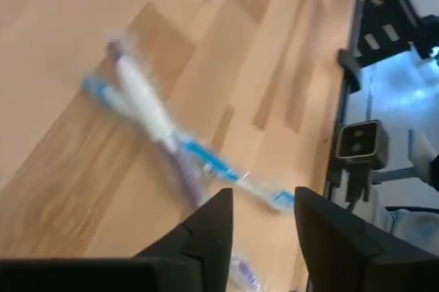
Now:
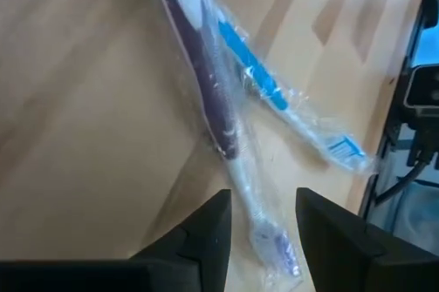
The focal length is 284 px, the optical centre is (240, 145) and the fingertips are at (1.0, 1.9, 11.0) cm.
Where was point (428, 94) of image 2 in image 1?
[351, 147]
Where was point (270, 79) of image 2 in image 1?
[224, 165]
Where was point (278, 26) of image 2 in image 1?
[226, 130]
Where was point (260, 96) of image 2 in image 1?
[218, 176]
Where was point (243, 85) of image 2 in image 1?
[205, 173]
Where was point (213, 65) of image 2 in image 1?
[184, 170]
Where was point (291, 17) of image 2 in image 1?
[235, 122]
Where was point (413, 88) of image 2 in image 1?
[342, 144]
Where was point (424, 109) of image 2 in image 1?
[350, 158]
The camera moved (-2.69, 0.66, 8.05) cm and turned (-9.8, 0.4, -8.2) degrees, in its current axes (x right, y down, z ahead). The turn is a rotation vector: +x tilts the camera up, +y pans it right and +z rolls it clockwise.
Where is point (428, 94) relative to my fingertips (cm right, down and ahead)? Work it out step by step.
Same point in image 1: (351, 147)
Lens distortion: small
With the camera's turn undone = (351, 147) rotated by (9.8, -0.4, 8.2) degrees = (352, 114)
Disparity in x = 352 - 428 = -76 px
Pixels from centre = 352 - 240 = 112 px
Depth = (focal length * move right - pixels from centre * move ahead) / disparity = (284 * (-2.69) - 112 * 8.05) / (-76) = (-763.96 - 901.6) / (-76) = -1665.56 / (-76) = 21.9 cm
Right of the camera: about 14.7 cm
Down from the camera: about -4.0 cm
From the fingertips = (right, down, depth) - fingertips = (14.7, -4.0, 21.9) - (1.0, 1.9, 11.0) = (13.7, -5.9, 10.9) cm
If I closed now, would that point be between the fingertips? no
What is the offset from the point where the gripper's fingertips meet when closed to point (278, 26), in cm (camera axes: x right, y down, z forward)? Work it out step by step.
Same point in image 1: (226, 130)
Lens distortion: small
With the camera's turn undone = (226, 130) rotated by (9.8, -0.4, 8.2) degrees = (230, 78)
Disparity in y = 78 - 26 = 52 px
Pixels from centre = 78 - 145 = -67 px
Depth = (focal length * move down - pixels from centre * move ahead) / disparity = (284 * 0.66 - (-67) * 8.05) / 52 = (187.44 - (-539.35)) / 52 = 726.79 / 52 = 14.0 cm
Right of the camera = (x - centre x) * depth / focal length = (278 - 240) * 14.0 / 284 = 1.9 cm
Down from the camera = (y - centre y) * depth / focal length = (26 - 145) * 14.0 / 284 = -5.9 cm
From the fingertips = (right, down, depth) - fingertips = (1.9, -5.9, 14.0) - (1.0, 1.9, 11.0) = (0.9, -7.8, 3.0) cm
If I closed now, would that point be between the fingertips? no
